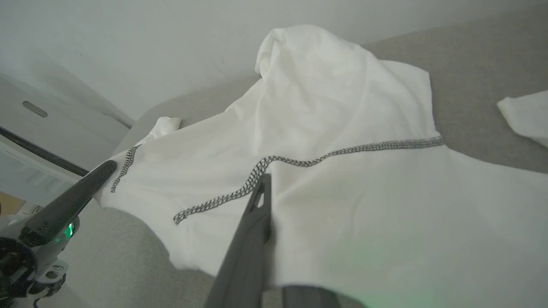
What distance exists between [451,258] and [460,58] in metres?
0.244

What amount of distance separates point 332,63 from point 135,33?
604 mm

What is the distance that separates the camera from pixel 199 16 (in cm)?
52.2

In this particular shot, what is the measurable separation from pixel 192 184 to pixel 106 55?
0.790 m

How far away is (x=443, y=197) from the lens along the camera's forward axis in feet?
0.605

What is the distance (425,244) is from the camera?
0.163 metres

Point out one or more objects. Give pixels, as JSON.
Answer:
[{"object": "white cabinet", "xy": [34, 128]}]

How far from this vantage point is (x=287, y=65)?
38.2 centimetres

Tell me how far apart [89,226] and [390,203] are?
1.717ft

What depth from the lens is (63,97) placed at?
1043mm

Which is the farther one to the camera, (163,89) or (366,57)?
(163,89)

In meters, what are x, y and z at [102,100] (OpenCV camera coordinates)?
(-0.799, -0.251, 0.971)

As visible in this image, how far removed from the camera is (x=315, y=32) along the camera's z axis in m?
0.379

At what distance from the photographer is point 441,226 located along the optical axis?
17.1 cm

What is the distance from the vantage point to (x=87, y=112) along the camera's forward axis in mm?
1064

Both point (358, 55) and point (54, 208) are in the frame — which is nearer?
point (54, 208)

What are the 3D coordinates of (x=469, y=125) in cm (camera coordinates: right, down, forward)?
(18.9, -2.7, 19.5)

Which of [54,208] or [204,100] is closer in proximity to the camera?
[54,208]
